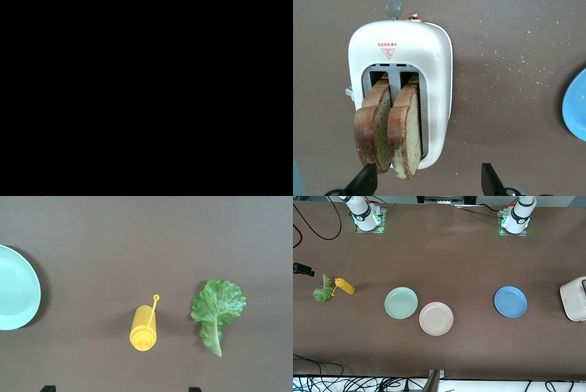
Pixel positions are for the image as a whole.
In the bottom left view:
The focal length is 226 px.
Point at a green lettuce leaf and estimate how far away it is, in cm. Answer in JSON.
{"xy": [216, 310], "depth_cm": 50.2}
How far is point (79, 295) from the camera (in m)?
0.529
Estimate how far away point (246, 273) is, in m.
0.499
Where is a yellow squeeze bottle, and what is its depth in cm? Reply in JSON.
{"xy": [143, 328], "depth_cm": 39.1}
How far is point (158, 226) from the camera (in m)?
0.479
